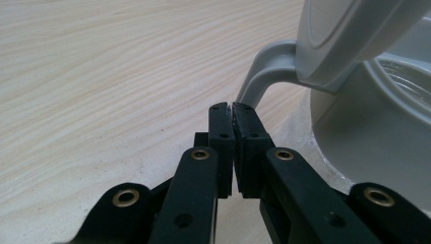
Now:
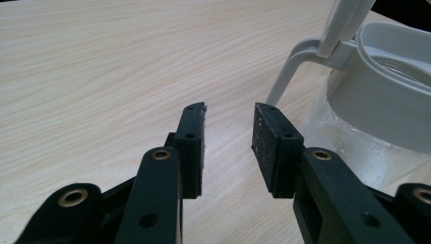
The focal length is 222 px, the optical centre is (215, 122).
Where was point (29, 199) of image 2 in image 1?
out of view
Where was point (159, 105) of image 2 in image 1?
[87, 120]
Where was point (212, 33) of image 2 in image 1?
[170, 19]
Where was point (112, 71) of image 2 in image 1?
[26, 73]
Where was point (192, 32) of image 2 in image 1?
[144, 18]
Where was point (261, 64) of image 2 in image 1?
[228, 59]
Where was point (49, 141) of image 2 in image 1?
out of view
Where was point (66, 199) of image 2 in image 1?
on the gripper
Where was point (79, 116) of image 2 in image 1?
out of view
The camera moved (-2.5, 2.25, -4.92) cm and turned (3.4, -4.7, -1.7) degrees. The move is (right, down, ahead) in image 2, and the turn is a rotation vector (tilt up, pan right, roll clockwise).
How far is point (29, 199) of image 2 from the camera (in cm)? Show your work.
In image 1: out of view, so can't triangulate
Depth by eye ≈ 14.9 cm
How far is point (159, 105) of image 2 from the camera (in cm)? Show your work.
In image 1: (87, 120)
Lens distortion: small
Without the rotation = (87, 120) rotated by (-3.4, 4.7, 1.7) degrees = (110, 130)
Shift in x = 110 − 159 = -49 px
Pixels from centre = 110 − 215 = -105 px
Depth = (focal length × move right − pixels from centre × move ahead) / shift = (222 × (-2.5) − (-105) × (-4.92)) / (-49) = (-555 − 516.6) / (-49) = -1071.6 / (-49) = 21.9 cm
